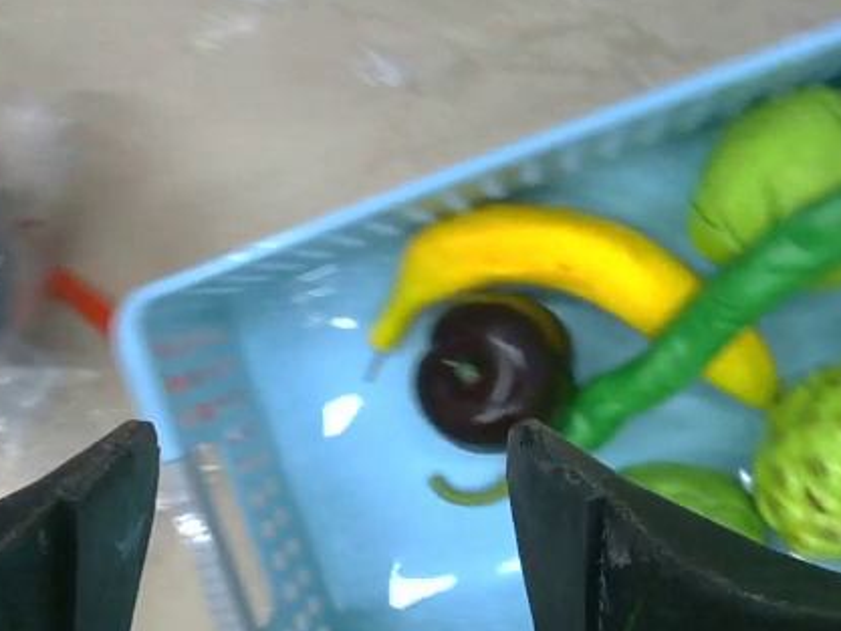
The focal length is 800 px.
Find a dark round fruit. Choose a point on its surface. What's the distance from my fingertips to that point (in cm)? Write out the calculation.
Where the fingertips would meet: at (331, 439), depth ≈ 15.0 cm
Dark round fruit: at (493, 373), depth ≈ 28.9 cm
Ahead = object depth - fingertip depth = 28.9 - 15.0 = 13.9 cm
Right of the fingertips ≈ 5.8 cm
Down from the fingertips ≈ -0.9 cm
Total distance = √(ahead² + right² + down²) = √(13.9² + 5.8² + (-0.9)²) = 15.1 cm
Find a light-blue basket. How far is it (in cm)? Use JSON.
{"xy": [372, 597], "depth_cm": 37.5}
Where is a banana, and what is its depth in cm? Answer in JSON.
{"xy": [559, 248], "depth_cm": 29.8}
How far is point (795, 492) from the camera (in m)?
0.26
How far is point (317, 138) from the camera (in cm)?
35.4
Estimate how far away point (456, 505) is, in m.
0.36
